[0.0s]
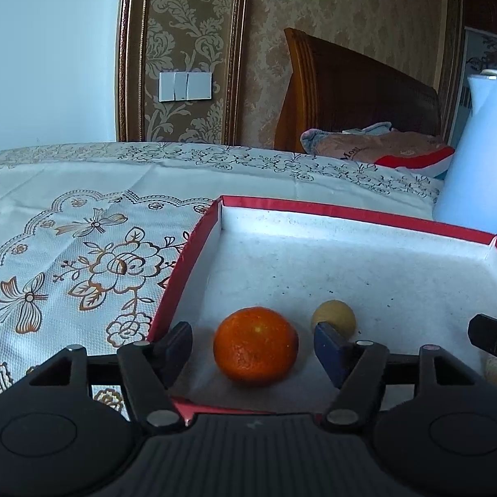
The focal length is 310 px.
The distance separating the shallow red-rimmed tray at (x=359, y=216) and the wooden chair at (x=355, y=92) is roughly 47 inches.
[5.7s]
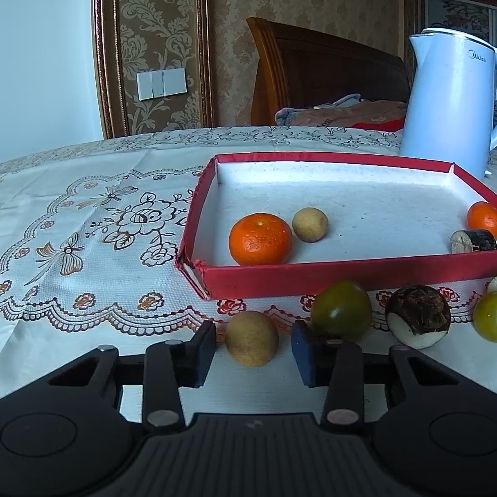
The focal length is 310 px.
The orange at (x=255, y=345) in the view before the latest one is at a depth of 6 inches.
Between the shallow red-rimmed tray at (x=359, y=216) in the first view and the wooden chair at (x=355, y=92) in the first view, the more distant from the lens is the wooden chair.
